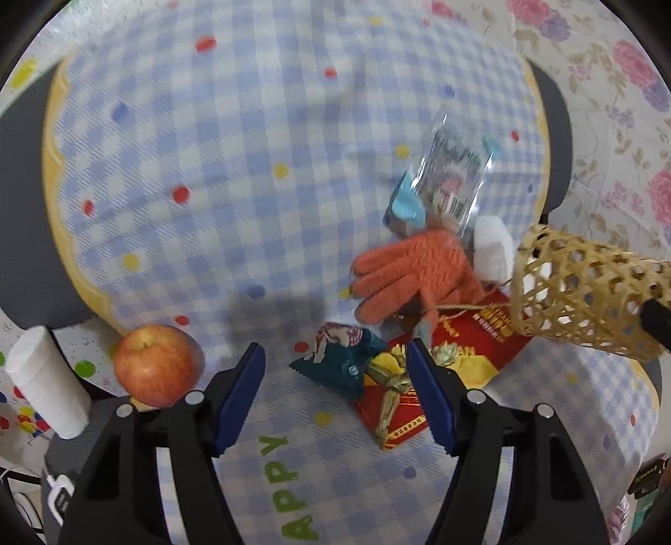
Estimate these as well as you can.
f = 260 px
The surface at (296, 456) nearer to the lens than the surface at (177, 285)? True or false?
true
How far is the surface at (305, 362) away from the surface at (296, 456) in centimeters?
roughly 7 centimetres
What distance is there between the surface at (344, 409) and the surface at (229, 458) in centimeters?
roughly 10 centimetres
